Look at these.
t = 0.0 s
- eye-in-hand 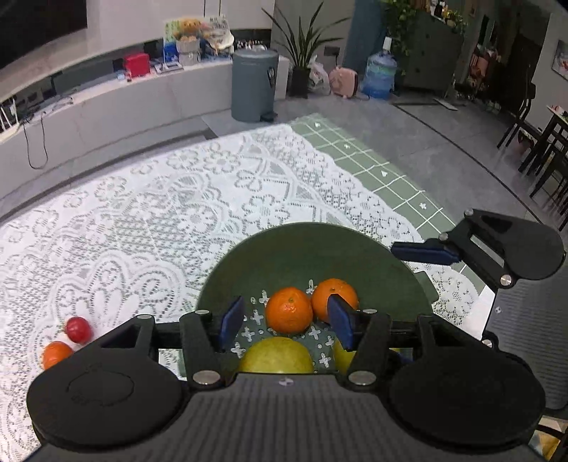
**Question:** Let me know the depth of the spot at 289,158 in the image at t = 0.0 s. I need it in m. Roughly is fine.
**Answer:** 0.46

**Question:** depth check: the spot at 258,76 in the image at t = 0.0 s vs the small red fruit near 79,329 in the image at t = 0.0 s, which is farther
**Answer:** spot at 258,76 in the image at t = 0.0 s

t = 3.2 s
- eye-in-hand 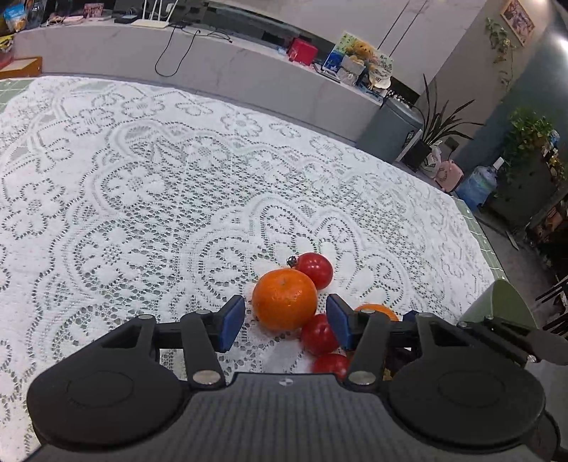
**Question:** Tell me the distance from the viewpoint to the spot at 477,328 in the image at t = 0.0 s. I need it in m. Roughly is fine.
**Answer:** 0.28

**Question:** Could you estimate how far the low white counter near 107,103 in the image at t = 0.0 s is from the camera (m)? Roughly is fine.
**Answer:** 1.01

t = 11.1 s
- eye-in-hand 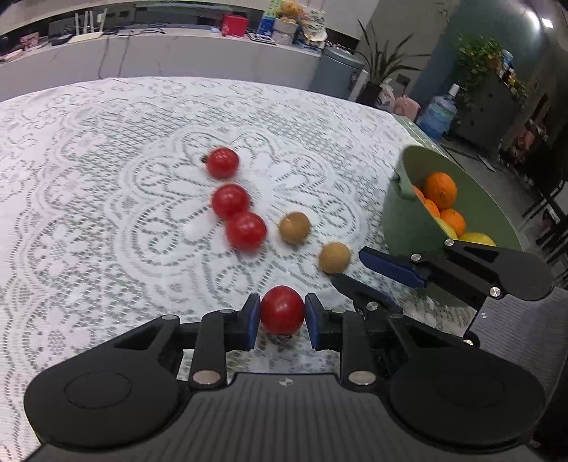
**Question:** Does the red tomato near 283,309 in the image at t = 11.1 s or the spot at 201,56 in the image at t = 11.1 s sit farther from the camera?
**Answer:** spot at 201,56 in the image at t = 11.1 s

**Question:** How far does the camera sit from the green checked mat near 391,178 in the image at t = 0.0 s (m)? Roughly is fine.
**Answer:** 0.46

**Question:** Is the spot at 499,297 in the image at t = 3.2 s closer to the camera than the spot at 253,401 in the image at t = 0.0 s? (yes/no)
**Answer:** no

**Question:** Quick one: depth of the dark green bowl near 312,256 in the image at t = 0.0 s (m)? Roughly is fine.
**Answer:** 0.27

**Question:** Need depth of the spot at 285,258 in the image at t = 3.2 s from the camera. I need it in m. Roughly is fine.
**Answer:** 0.23

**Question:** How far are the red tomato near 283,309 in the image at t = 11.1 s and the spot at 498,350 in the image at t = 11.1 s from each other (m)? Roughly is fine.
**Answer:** 0.12

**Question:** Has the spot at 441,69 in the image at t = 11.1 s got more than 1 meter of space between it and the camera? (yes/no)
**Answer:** yes

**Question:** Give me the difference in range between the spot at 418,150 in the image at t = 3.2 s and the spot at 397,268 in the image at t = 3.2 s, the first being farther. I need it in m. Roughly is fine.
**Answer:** 1.42

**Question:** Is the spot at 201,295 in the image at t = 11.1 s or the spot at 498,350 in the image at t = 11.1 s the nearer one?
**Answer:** spot at 498,350 in the image at t = 11.1 s

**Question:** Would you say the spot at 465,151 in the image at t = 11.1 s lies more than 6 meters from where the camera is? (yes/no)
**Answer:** no

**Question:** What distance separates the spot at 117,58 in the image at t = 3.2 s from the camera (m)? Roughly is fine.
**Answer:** 0.95

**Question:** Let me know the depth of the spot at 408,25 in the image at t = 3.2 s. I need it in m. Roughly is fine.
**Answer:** 1.14

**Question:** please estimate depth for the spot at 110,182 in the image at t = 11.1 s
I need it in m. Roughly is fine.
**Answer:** 0.21

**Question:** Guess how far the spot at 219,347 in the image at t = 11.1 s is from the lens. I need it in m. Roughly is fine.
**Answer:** 0.08

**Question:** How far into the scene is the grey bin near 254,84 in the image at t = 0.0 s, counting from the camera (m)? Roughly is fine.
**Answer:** 1.23

